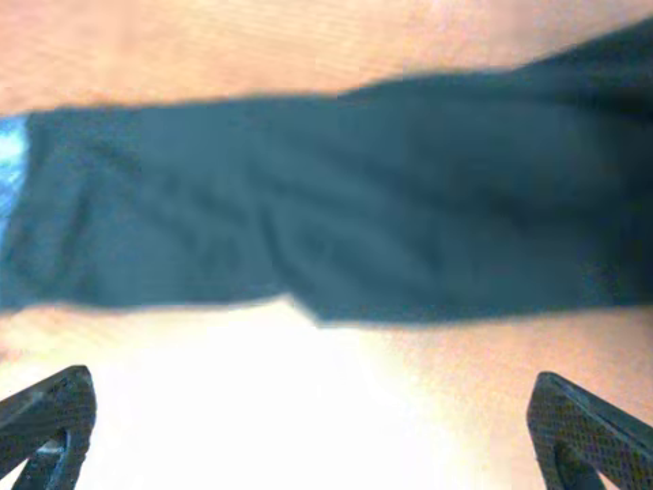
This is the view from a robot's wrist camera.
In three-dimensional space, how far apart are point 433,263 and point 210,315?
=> That's roughly 0.157 meters.
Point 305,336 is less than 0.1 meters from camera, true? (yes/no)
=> no
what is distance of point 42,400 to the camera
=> The depth is 0.076 meters.
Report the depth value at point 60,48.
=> The depth is 0.380 meters.
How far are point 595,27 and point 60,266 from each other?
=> Somewhere around 0.406 meters.
